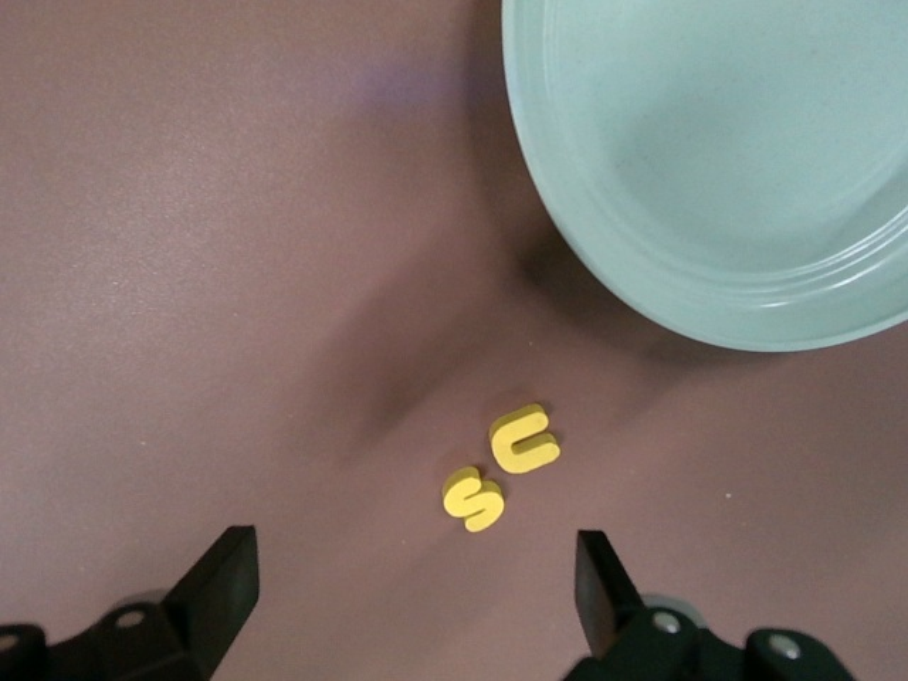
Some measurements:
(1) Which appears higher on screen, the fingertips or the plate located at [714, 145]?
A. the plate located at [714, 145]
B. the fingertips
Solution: A. the plate located at [714, 145]
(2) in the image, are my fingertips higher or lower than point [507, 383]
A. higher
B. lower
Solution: B. lower
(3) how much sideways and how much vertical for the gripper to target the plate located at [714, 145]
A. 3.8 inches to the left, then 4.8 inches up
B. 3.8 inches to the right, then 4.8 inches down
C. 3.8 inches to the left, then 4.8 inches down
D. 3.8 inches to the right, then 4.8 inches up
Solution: D. 3.8 inches to the right, then 4.8 inches up
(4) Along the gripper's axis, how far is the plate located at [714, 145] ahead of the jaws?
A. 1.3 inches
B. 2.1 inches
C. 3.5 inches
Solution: A. 1.3 inches
